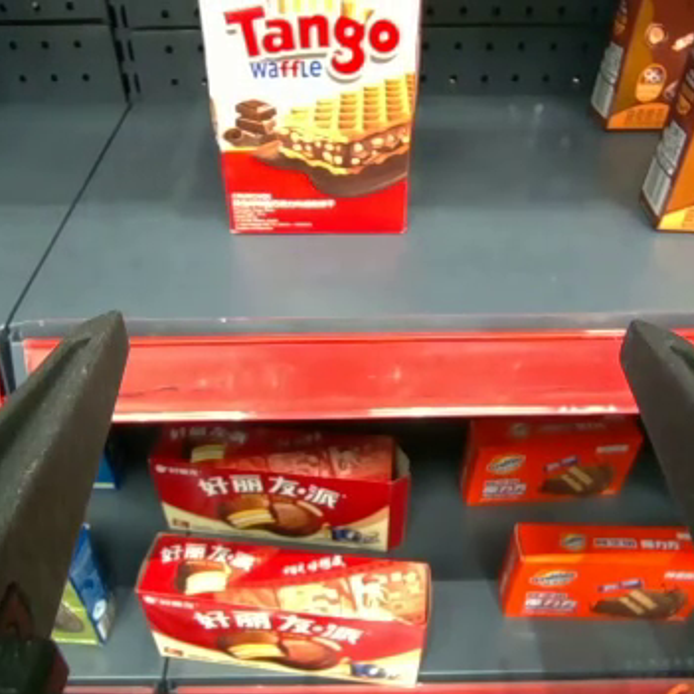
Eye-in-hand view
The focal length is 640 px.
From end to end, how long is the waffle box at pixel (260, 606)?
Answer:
24.4cm
